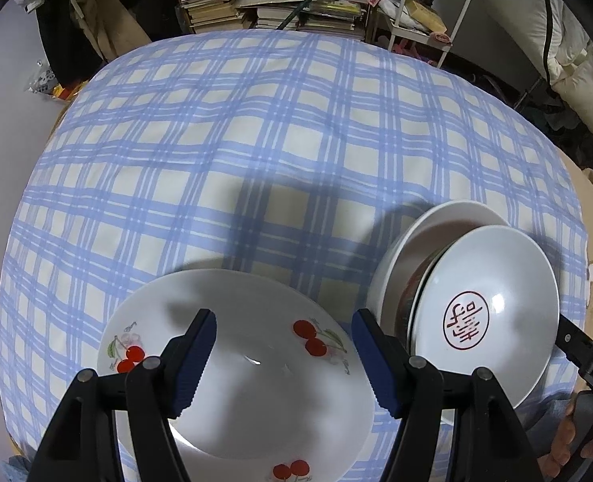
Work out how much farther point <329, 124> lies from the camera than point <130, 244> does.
Roughly 29 millimeters
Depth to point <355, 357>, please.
Roughly 129 millimeters
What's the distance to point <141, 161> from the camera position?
Roughly 189 millimeters
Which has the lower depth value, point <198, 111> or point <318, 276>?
Point <318, 276>
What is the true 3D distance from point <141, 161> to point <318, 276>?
Roughly 189 millimeters
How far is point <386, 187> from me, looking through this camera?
Roughly 183 millimeters
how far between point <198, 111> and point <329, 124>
Roughly 127 millimeters
